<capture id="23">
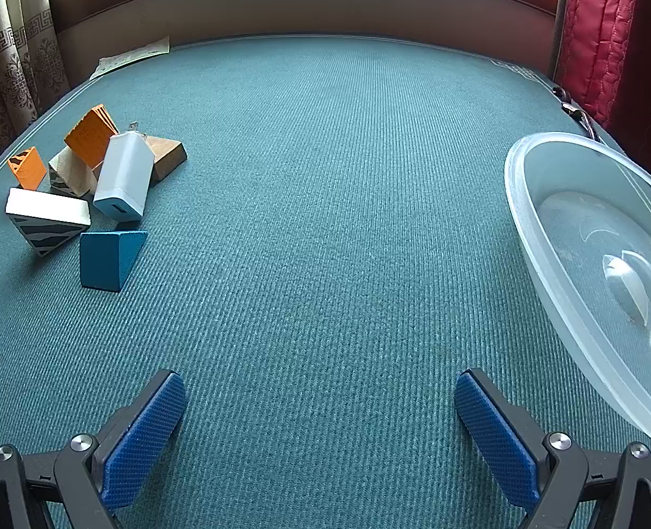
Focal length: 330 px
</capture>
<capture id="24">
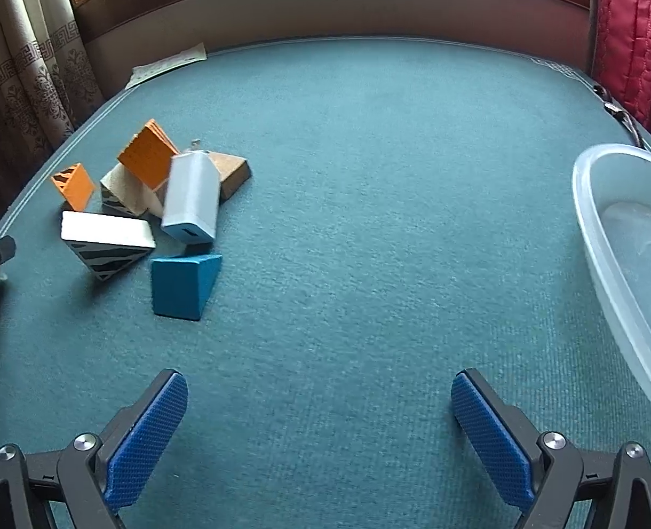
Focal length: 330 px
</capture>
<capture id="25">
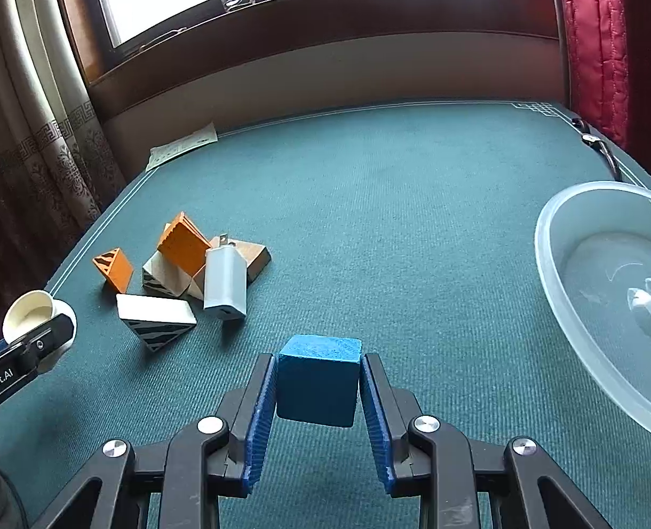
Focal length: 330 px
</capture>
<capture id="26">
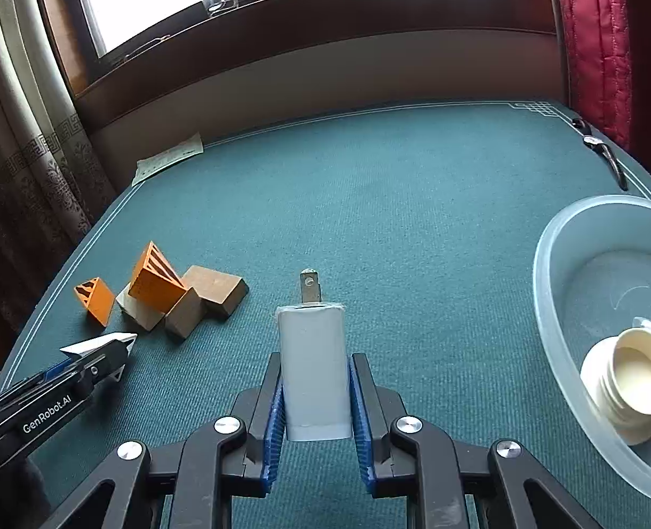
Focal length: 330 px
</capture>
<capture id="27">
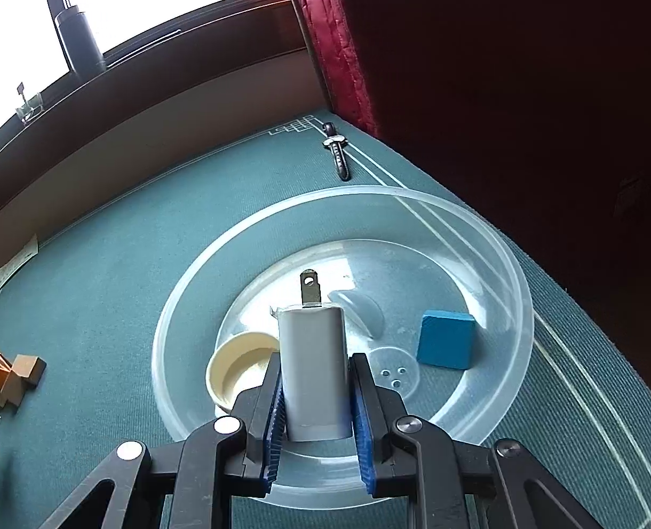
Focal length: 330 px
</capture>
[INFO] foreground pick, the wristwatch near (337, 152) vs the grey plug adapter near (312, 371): The grey plug adapter.
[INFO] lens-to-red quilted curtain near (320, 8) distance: 37 centimetres.
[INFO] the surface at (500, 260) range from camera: 18 centimetres.
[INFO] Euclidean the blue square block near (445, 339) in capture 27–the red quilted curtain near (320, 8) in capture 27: 46 centimetres.
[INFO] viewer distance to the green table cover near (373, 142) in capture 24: 22 centimetres.
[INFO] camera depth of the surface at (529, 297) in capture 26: 18 centimetres.
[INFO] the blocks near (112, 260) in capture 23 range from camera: 14 centimetres.
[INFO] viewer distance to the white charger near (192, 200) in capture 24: 16 centimetres.
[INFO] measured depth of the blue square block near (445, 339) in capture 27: 17 centimetres.
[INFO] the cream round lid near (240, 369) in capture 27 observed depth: 18 centimetres.
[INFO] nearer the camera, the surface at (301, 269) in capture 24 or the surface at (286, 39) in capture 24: The surface at (301, 269) in capture 24.
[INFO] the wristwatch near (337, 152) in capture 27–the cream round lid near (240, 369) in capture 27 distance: 28 centimetres.
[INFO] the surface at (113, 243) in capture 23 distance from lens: 13 centimetres.
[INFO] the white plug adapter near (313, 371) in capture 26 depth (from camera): 10 centimetres.
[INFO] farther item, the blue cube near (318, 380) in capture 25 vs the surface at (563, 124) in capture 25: The surface at (563, 124) in capture 25.
